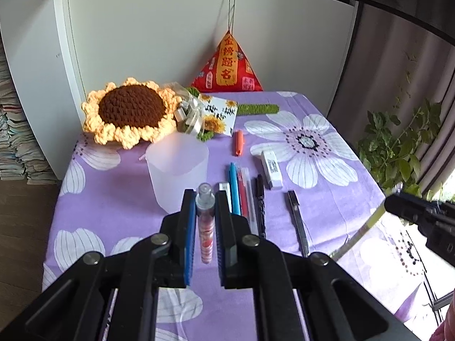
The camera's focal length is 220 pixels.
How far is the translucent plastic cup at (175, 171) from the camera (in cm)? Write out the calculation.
Real span ~ 7.0 cm
Edges: (151, 178), (207, 164)
Span in pixels = sqrt((207 - 151)**2 + (178 - 164)**2) = 58 px
Distance = focal length * real span / span in pixels = 220 * 7.0 / 58 = 26.6 cm
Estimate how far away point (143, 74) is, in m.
0.704
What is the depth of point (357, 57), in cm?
77.6
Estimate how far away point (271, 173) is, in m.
0.352
